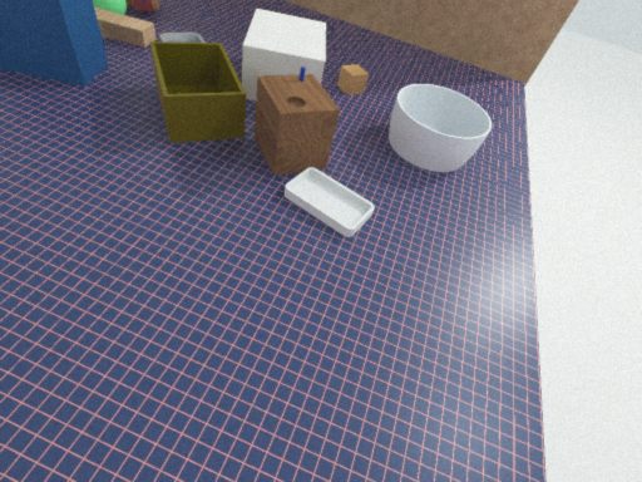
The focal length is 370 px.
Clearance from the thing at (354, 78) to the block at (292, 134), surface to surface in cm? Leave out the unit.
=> 12.2
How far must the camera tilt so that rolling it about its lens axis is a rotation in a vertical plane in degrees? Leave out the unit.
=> 49
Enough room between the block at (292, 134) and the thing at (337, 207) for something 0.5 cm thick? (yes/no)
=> yes
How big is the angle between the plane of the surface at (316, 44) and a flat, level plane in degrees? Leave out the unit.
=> 0
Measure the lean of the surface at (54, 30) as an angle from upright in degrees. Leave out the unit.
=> 0
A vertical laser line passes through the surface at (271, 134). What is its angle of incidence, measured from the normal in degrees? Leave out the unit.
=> 90
